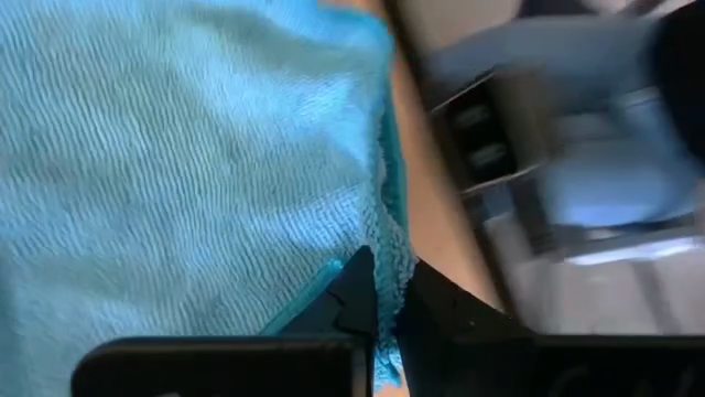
Which one is more in the foreground, the spot at x=42, y=256 or the spot at x=314, y=72? Answer in a sentence.
Answer:
That would be the spot at x=42, y=256.
How far away from the viewer does the spot at x=230, y=225 sit? Answer in a sentence.
Answer:
I'd estimate 13cm.
Find the distance between the spot at x=230, y=261 and the camera. Answer in a sentence.
Answer:
Its depth is about 12cm.
